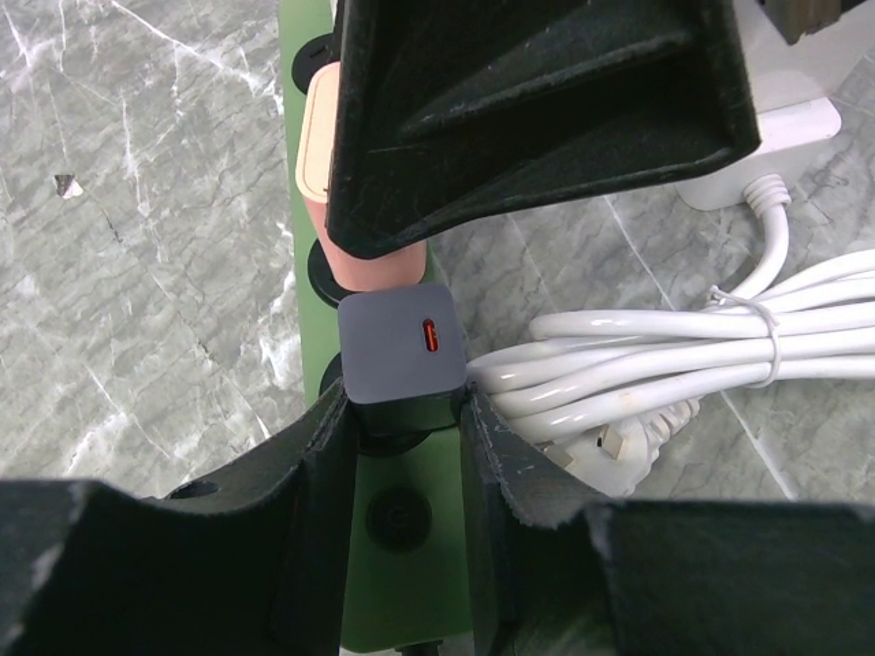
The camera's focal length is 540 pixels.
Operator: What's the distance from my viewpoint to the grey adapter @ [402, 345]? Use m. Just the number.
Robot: 0.129
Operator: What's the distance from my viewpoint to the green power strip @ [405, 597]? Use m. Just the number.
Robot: 0.136
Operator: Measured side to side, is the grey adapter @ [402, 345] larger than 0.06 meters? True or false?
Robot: False.
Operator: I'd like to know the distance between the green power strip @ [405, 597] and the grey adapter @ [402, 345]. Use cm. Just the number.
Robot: 6.5
